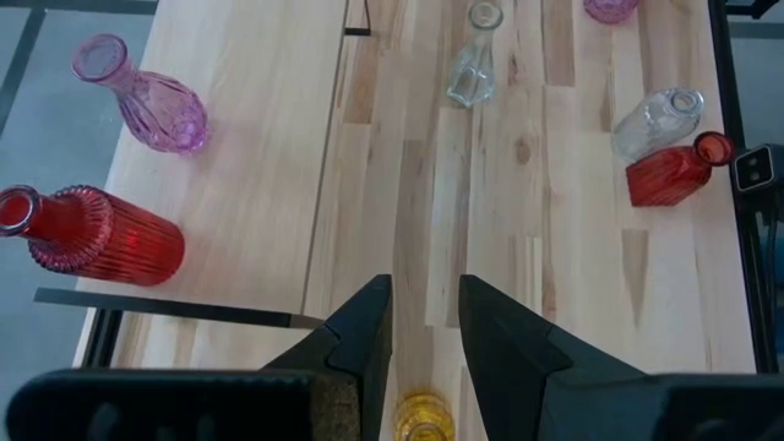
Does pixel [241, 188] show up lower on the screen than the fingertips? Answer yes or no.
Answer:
no
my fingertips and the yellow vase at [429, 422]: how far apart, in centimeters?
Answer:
27.2 cm
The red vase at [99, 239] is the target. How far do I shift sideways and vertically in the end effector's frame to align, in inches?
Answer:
7.9 in left, 1.6 in down
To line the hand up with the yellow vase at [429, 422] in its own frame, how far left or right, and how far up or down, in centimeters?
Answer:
1.9 cm right, 21.7 cm down
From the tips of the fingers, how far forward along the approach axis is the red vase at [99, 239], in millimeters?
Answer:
137 mm
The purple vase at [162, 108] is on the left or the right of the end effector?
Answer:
left
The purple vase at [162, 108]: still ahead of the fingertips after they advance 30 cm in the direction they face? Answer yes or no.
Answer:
no
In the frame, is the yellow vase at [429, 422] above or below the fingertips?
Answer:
below
